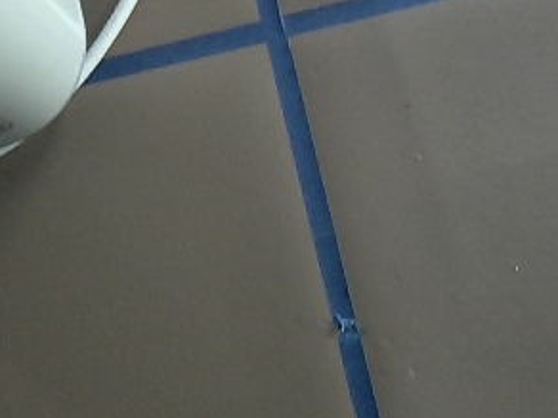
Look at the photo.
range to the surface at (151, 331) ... 38.5 cm
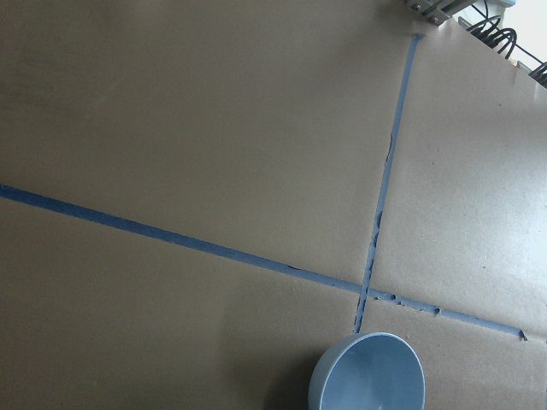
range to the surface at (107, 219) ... 34.6 cm
